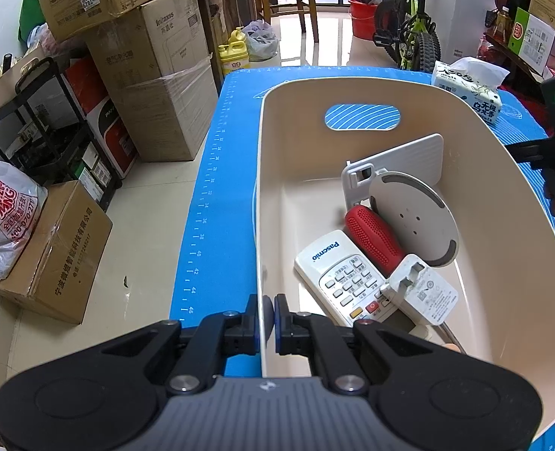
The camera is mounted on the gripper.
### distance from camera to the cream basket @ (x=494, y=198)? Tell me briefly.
Roughly 18.9 cm.

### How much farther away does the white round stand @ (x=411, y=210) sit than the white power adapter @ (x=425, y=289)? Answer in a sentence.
I'd say 3.7 cm.

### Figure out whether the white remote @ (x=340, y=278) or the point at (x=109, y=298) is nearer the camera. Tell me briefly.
The white remote @ (x=340, y=278), it seems.

